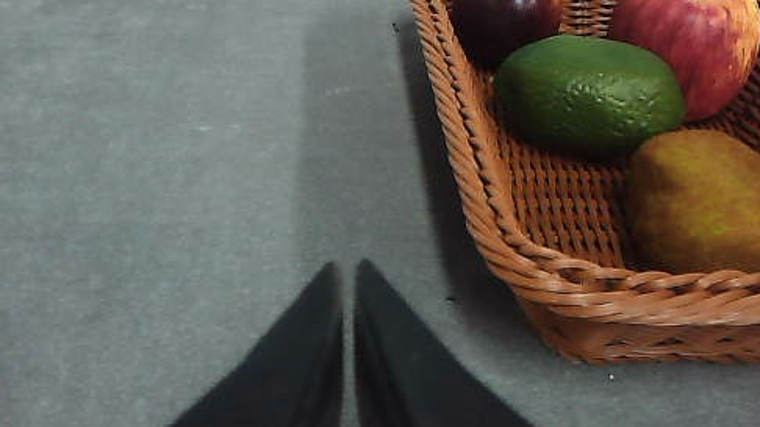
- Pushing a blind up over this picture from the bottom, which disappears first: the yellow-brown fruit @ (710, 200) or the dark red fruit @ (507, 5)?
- The yellow-brown fruit
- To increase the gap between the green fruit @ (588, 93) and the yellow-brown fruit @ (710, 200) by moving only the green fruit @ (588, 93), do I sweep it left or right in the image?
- Left
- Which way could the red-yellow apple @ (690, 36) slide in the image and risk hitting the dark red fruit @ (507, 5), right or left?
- Left
